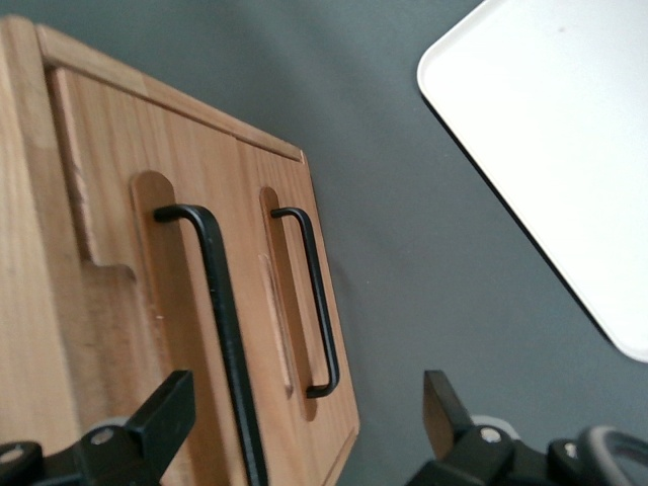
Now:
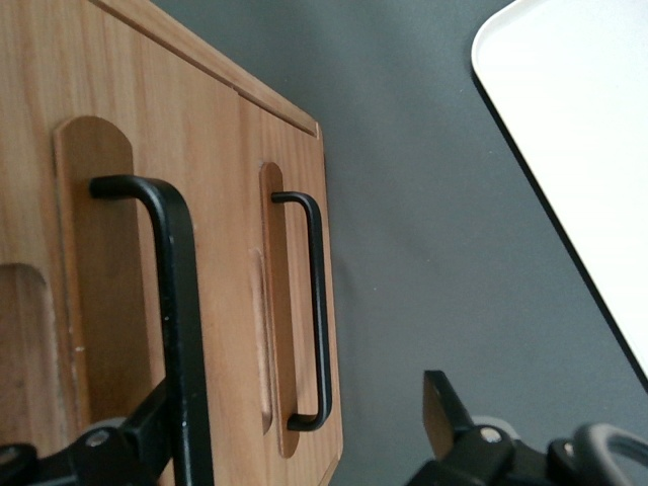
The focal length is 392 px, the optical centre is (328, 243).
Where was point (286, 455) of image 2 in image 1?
[307, 418]
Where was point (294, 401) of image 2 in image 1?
[309, 376]
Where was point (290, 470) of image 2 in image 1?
[313, 432]
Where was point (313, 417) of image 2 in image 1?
[325, 385]
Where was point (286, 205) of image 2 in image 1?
[283, 218]
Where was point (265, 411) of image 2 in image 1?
[287, 384]
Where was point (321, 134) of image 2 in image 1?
[305, 159]
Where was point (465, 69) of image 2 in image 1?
[415, 92]
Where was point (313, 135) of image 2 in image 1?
[299, 161]
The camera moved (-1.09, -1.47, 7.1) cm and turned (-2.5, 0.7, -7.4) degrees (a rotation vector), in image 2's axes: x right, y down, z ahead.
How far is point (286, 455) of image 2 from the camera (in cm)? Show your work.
Same point in image 1: (307, 418)
Lens distortion: small
Without the rotation = (307, 418) rotated by (2.5, -0.7, 7.4) degrees = (282, 394)
Disparity in y = 394 - 455 = -61 px
Pixels from centre = 394 - 243 = 151 px
Depth = (focal length * move down - pixels from centre * move ahead) / disparity = (392 * (-1.47) - 151 * 7.1) / (-61) = (-576.24 - 1072.1) / (-61) = -1648.34 / (-61) = 27.0 cm
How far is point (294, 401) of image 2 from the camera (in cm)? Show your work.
Same point in image 1: (309, 376)
Lens distortion: small
Without the rotation = (309, 376) rotated by (2.5, -0.7, 7.4) degrees = (289, 354)
Disparity in y = 354 - 401 = -47 px
Pixels from centre = 354 - 243 = 111 px
Depth = (focal length * move down - pixels from centre * move ahead) / disparity = (392 * (-1.47) - 111 * 7.1) / (-47) = (-576.24 - 788.1) / (-47) = -1364.34 / (-47) = 29.0 cm
